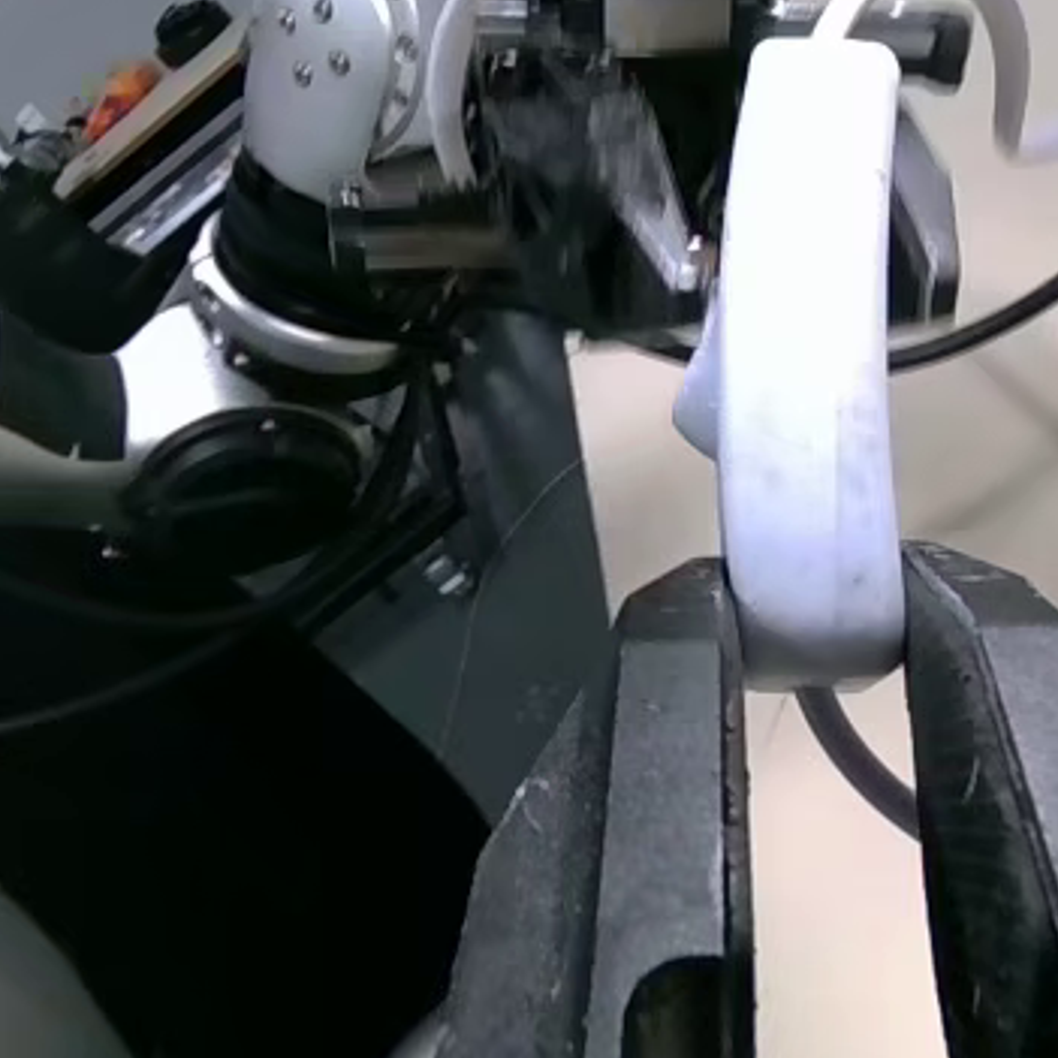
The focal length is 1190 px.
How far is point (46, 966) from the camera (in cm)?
32.1
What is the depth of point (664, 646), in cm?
7.8
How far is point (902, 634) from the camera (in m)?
0.090
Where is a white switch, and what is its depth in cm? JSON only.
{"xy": [800, 408], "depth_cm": 9.4}
